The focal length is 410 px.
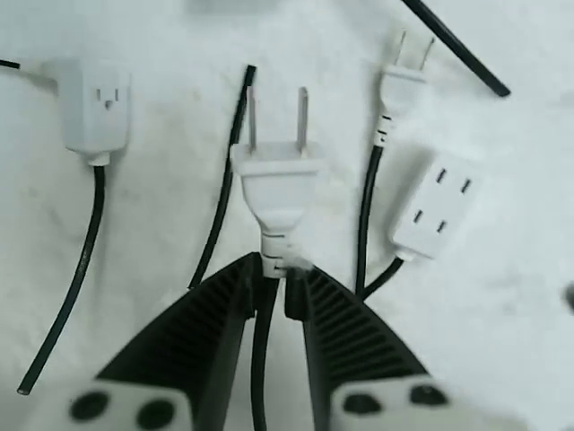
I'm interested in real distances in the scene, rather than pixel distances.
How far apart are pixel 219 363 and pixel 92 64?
0.579ft

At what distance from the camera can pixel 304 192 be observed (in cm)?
12.1

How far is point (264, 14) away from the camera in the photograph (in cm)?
19.7

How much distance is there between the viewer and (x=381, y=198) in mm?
211

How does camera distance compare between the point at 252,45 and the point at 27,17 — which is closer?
the point at 252,45

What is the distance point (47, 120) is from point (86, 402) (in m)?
0.22

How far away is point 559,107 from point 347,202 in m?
0.10

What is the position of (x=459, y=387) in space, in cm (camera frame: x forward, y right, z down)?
(23.4, 10.1, 10.1)

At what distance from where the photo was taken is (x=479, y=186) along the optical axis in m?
0.18

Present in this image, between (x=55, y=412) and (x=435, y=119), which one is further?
(x=435, y=119)

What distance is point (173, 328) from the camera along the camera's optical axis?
0.10 metres

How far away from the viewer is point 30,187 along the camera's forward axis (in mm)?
264

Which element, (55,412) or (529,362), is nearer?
(55,412)

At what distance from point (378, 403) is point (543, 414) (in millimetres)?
217

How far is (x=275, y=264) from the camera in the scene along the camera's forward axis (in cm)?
12.9

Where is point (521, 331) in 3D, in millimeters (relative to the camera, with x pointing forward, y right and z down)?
(216, 127, 64)

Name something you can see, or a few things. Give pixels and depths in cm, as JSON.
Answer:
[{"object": "white two-prong plug", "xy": [273, 179], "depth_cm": 12.0}, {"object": "white single socket", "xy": [93, 109], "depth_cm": 21.0}, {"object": "white outlet block", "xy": [430, 210], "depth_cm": 18.9}, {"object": "smaller two-prong plug", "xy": [402, 86], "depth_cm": 18.9}]

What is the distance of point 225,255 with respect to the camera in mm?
241
